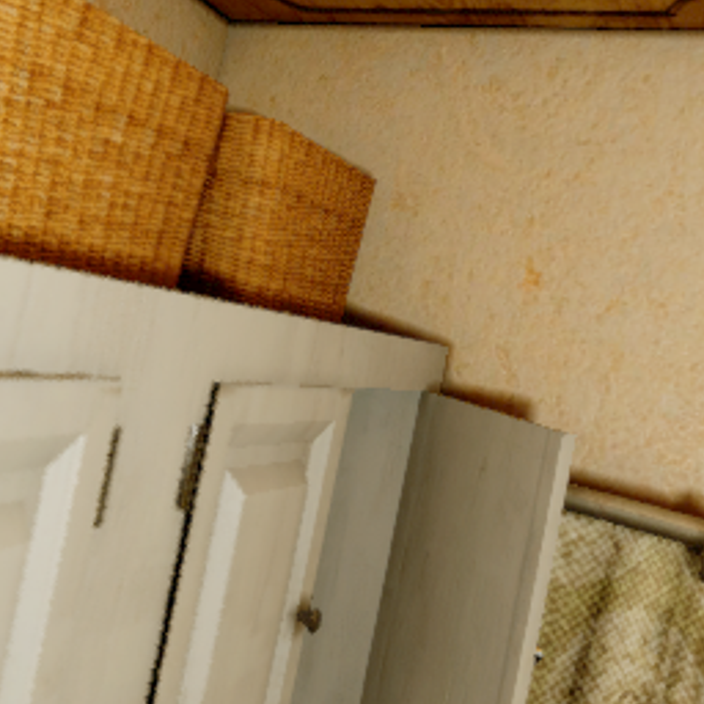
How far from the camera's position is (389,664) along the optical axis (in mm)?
1113

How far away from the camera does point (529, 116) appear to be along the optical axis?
121 cm

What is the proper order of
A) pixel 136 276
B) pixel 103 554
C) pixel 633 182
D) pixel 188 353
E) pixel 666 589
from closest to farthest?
pixel 103 554
pixel 188 353
pixel 136 276
pixel 666 589
pixel 633 182

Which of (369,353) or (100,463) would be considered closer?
(100,463)

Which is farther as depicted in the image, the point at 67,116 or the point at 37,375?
the point at 67,116

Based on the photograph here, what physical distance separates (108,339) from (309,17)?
934mm

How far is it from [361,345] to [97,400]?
16.9 inches

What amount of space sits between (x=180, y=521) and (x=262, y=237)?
1.16 ft

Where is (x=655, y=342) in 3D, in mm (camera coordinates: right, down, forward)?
(365, -19, 1142)

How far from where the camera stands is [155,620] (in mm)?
654

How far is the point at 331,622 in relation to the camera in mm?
1182

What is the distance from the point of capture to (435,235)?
1.25 meters

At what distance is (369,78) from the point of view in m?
1.30

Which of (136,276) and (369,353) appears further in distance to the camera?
(369,353)

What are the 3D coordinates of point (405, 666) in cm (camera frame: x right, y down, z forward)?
(5, 36, 108)

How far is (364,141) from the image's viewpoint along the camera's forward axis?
1297 mm

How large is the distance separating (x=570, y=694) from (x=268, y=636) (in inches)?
16.2

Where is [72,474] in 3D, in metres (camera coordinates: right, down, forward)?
(-0.17, 0.07, 0.51)

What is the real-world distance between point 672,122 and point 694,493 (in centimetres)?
46

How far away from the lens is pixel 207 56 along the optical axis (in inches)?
53.5

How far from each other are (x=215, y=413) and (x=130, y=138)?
0.23 meters

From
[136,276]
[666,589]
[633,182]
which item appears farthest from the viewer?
[633,182]

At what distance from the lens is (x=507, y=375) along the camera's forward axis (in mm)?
1206
